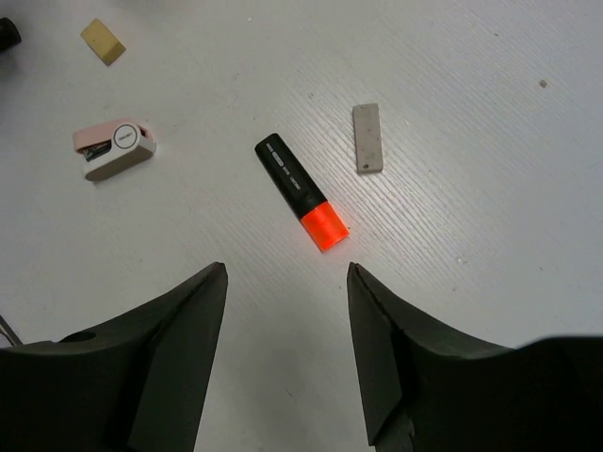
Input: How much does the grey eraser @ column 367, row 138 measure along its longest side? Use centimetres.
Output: 5.6 cm.
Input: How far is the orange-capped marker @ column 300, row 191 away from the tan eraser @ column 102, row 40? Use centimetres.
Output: 22.8 cm.
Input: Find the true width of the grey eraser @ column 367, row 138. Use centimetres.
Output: 2.1 cm.
